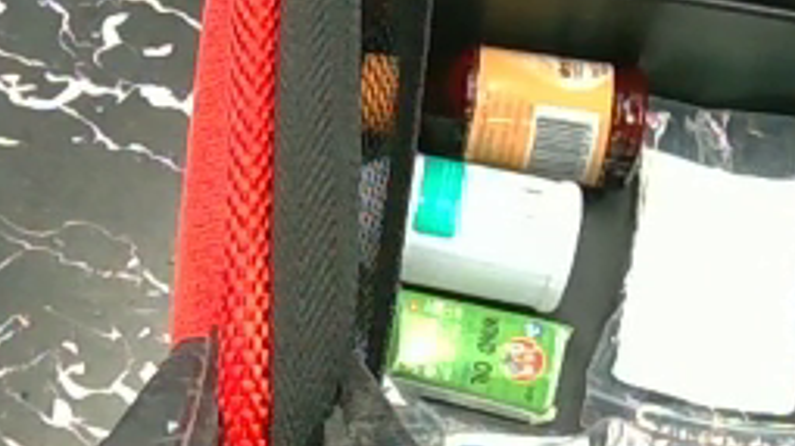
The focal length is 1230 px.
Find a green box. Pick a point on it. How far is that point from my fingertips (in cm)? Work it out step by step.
Where the fingertips would meet: pixel (274, 375), depth ≈ 14.9 cm
Green box: pixel (478, 353), depth ≈ 41.1 cm
Ahead = object depth - fingertip depth = 41.1 - 14.9 = 26.2 cm
Right of the fingertips ≈ 6.5 cm
Down from the fingertips ≈ 2.6 cm
Straight-line distance = √(ahead² + right² + down²) = √(26.2² + 6.5² + 2.6²) = 27.1 cm
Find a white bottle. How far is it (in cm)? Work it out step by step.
Location: (494, 229)
Edge pixels: (477, 296), (503, 171)
Size in the image = √((503 - 477)² + (296 - 171)²) = 128 px
Real size ≈ 4.3 cm
Depth = focal length · real size / size in the image = 1230 · 4.3 / 128 = 41.3 cm
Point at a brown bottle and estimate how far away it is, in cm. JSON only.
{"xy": [531, 113], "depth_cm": 42.3}
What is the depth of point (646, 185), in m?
0.45
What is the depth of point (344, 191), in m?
0.13
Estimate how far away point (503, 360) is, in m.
0.41
